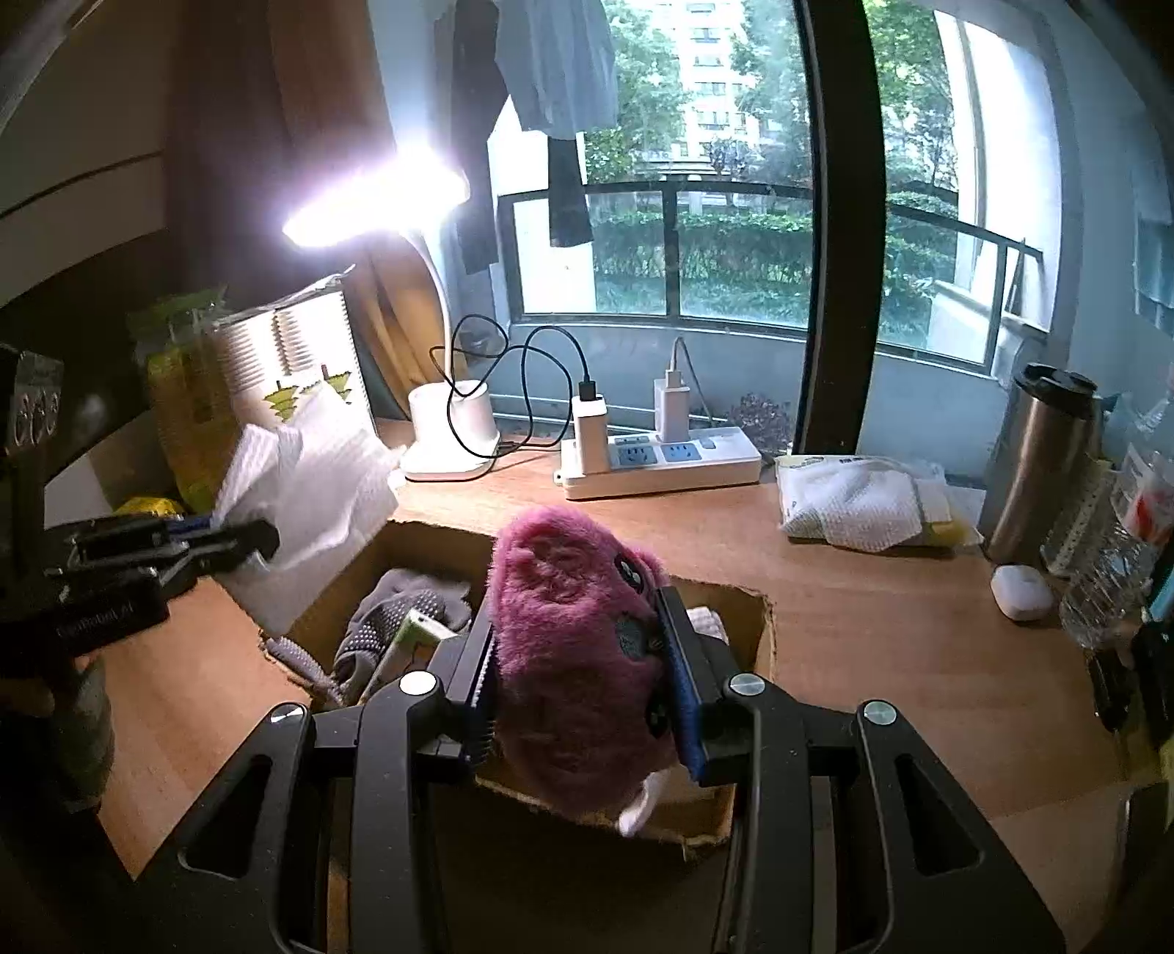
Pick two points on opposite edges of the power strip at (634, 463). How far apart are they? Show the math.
Real span: about 19.6 cm
Edges: (556, 471), (758, 452)
Apparent span = sqrt((758 - 556)^2 + (471 - 452)^2) = 203 px
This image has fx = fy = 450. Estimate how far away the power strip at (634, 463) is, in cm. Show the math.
Depth = focal length * real span / apparent span = 450 * 19.6 / 203 = 43.4 cm
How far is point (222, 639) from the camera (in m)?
0.268
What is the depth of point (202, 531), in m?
0.144
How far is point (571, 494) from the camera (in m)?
0.411
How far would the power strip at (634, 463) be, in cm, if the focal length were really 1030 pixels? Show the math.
Depth = focal length * real span / apparent span = 1030 * 19.6 / 203 = 99.4 cm
